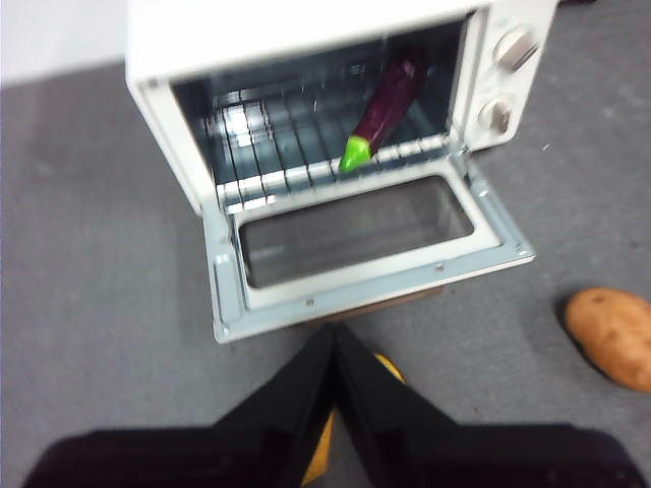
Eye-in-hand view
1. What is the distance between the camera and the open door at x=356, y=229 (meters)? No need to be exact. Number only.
0.50
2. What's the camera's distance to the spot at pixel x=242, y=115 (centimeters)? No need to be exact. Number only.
56
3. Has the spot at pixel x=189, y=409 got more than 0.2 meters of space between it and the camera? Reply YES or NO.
YES.
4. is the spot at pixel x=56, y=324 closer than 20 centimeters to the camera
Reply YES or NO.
NO.
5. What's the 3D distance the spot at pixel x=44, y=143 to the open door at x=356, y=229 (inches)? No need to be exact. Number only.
17
